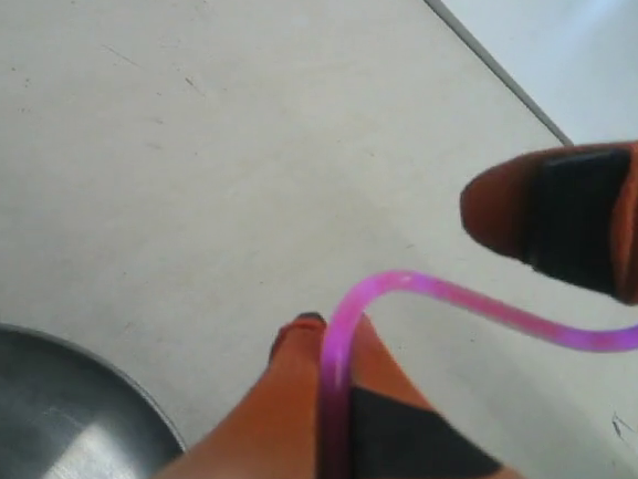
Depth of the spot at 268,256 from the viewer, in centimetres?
40.4
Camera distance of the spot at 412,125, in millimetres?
569
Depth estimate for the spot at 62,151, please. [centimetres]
37.1
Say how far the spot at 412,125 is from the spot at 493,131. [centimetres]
12.6
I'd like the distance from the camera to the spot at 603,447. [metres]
0.454
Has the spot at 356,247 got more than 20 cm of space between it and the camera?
Yes
